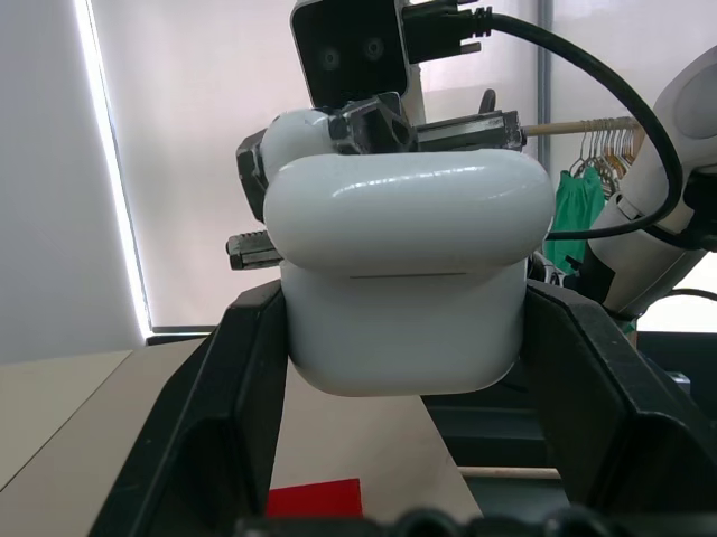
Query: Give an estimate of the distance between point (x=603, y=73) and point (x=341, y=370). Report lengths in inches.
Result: 6.9 in.
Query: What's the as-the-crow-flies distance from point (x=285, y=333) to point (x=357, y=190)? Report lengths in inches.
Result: 1.5 in.
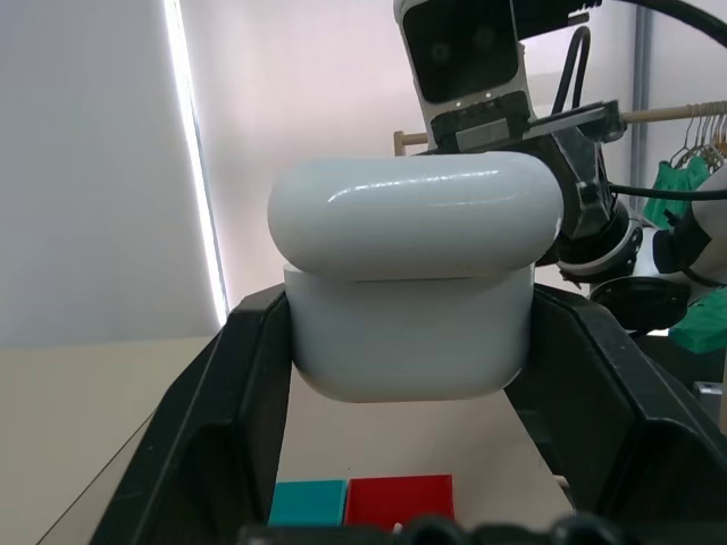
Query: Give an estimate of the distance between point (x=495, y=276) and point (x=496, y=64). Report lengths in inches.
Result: 4.4 in.
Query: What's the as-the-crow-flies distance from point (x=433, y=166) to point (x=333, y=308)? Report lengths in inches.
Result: 1.3 in.
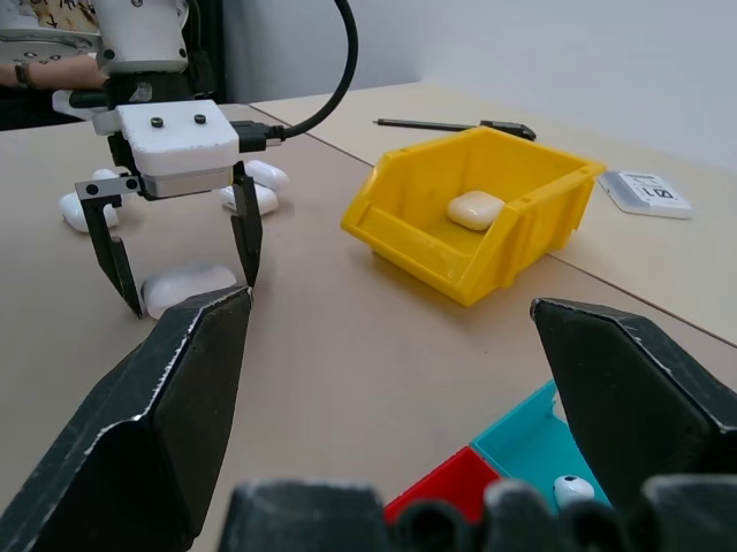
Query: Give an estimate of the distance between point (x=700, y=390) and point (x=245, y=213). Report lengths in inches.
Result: 10.1 in.
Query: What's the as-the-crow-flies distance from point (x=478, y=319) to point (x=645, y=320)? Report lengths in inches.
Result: 9.4 in.
